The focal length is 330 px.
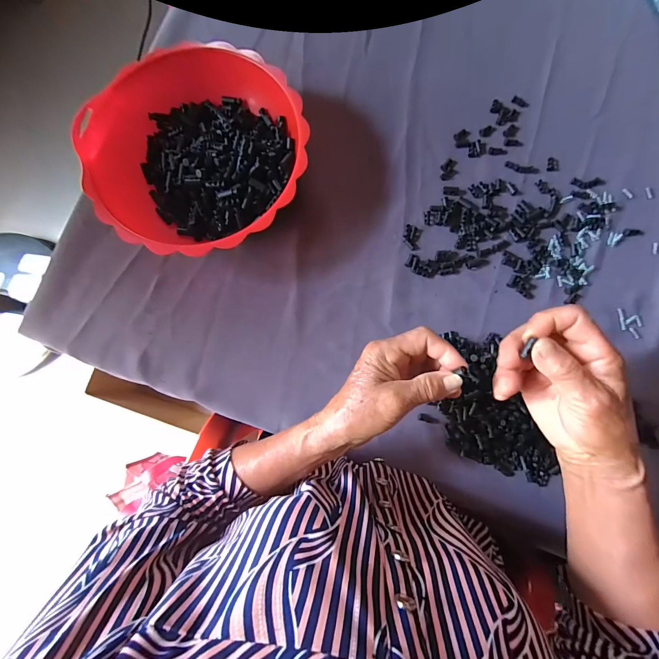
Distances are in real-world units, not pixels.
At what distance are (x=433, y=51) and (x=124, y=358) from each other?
21.93 inches

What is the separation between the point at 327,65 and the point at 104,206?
33.5cm

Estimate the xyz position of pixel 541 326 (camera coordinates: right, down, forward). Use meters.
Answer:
(0.157, -0.002, 0.247)

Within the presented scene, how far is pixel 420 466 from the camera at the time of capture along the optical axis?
37.6cm

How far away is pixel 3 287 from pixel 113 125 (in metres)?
0.856

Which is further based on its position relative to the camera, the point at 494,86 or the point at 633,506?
the point at 494,86

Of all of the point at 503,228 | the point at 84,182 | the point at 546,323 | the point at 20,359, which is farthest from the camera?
the point at 20,359

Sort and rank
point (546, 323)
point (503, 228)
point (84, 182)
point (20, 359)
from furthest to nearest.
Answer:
1. point (20, 359)
2. point (503, 228)
3. point (84, 182)
4. point (546, 323)

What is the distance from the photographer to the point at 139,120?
39.0cm

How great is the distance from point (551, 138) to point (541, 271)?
0.177 m

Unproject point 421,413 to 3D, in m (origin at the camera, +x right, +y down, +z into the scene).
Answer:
(0.105, 0.096, 0.378)

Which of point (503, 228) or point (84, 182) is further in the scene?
point (503, 228)

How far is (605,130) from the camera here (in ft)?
1.378

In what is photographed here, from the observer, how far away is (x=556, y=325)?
247 millimetres

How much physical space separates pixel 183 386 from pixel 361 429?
24.4 centimetres

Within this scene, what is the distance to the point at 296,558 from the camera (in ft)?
0.669

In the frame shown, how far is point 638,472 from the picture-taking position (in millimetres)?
245

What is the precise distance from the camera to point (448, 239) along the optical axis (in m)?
0.405

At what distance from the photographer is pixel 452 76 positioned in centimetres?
43.6

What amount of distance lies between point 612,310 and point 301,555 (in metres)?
0.427

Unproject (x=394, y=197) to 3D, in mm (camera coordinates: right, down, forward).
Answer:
(81, -165, 417)

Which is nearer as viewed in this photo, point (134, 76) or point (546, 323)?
point (546, 323)

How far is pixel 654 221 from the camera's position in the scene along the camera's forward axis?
40.3cm
